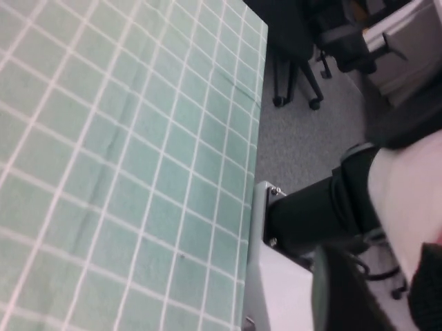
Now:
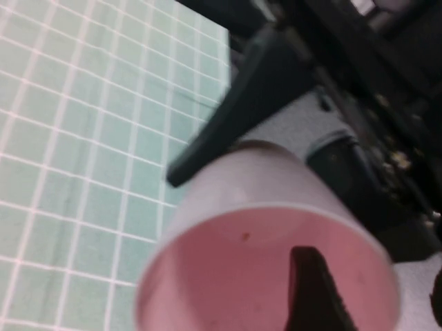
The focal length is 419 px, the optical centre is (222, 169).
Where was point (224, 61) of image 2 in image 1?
[261, 54]
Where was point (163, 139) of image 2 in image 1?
[201, 113]
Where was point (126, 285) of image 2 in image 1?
[151, 240]
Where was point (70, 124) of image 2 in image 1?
[121, 74]
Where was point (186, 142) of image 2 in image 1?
[221, 121]
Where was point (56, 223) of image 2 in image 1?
[98, 165]
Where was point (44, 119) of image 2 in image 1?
[99, 62]
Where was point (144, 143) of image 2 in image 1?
[184, 111]
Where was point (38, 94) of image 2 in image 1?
[96, 37]
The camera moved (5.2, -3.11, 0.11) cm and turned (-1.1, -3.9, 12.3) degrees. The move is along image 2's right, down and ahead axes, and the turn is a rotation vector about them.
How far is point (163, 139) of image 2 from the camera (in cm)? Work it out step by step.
Same point in image 1: (201, 113)
Lens distortion: small
Without the rotation = (201, 113) rotated by (1.1, 3.9, -12.3) degrees = (217, 108)
Disparity in x = 217 - 163 = 54 px
Pixels from centre = 217 - 222 = -5 px
Depth = (focal length · move right - pixels from centre · move ahead) / disparity = (419 · 5.2 - (-5) · 0.11) / 54 = (2178.8 - (-0.55)) / 54 = 2179.35 / 54 = 40.4 cm
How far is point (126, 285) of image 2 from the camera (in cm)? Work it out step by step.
Same point in image 1: (151, 240)
Lens distortion: small
Without the rotation = (151, 240) rotated by (1.1, 3.9, -12.3) degrees = (196, 242)
Disparity in x = 196 - 126 = 70 px
Pixels from centre = 196 - 222 = -26 px
Depth = (focal length · move right - pixels from centre · move ahead) / disparity = (419 · 5.2 - (-26) · 0.11) / 70 = (2178.8 - (-2.86)) / 70 = 2181.66 / 70 = 31.2 cm
